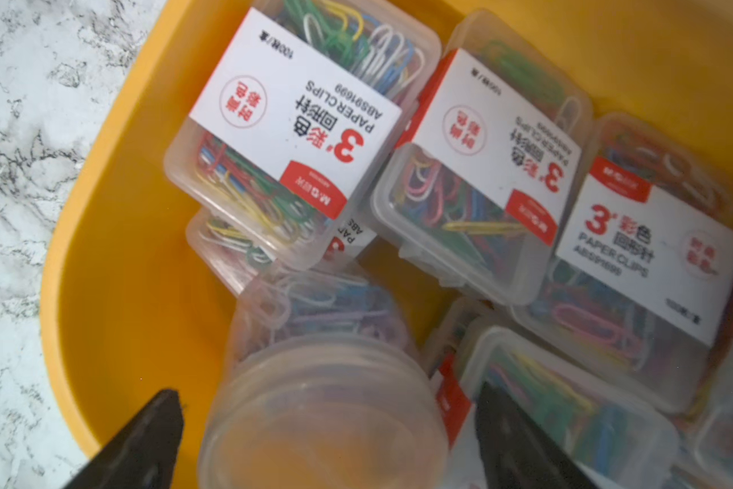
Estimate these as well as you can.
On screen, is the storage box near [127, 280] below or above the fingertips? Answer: Above.
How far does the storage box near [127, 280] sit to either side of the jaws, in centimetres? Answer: 6 cm to the left.
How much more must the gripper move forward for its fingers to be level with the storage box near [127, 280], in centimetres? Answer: 3 cm.
